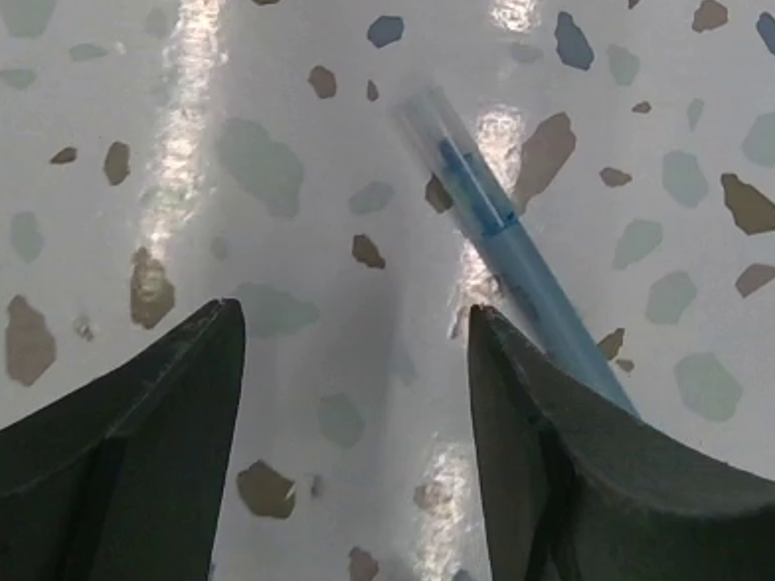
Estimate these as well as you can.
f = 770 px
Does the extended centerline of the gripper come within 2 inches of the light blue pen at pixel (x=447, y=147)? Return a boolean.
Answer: true
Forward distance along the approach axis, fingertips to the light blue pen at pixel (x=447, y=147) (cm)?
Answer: 5.8 centimetres ahead.
